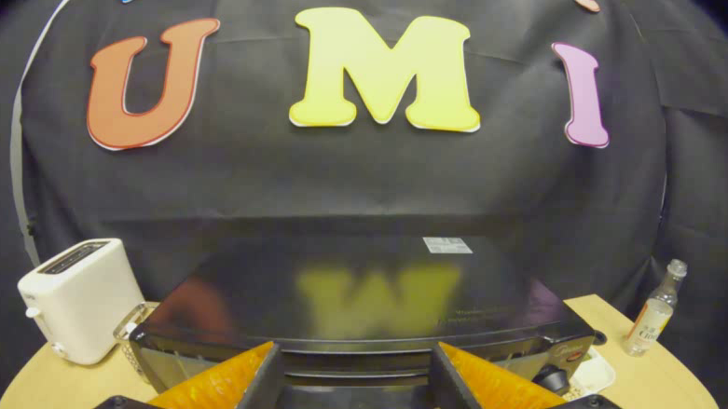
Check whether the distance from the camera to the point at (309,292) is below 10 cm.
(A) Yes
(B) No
B
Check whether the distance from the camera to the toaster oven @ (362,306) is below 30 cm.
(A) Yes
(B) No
A
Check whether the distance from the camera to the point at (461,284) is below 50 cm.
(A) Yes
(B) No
A
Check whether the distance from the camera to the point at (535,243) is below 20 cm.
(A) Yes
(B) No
B
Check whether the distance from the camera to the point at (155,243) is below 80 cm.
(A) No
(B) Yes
B
